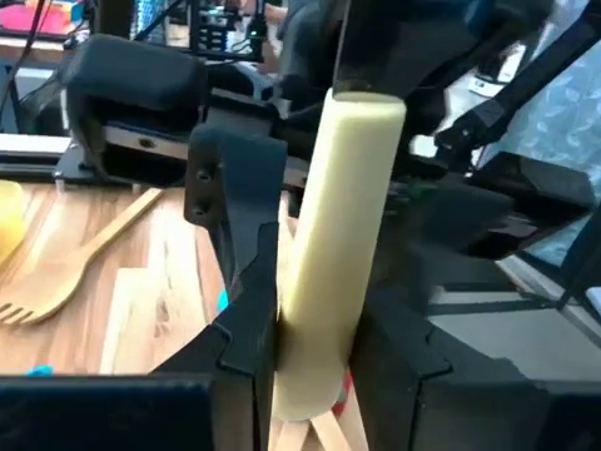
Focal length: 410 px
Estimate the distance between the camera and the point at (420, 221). About 143 mm.
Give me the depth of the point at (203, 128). 128 mm, roughly.
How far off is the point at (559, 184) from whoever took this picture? Depth: 155 mm.
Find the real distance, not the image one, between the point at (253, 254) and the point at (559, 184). Best guess: 116 mm.
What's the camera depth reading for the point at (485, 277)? Somewhere near 2253 mm.
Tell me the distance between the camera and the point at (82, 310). Maybe 393 mm.
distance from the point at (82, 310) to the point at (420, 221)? It comes to 373 mm.
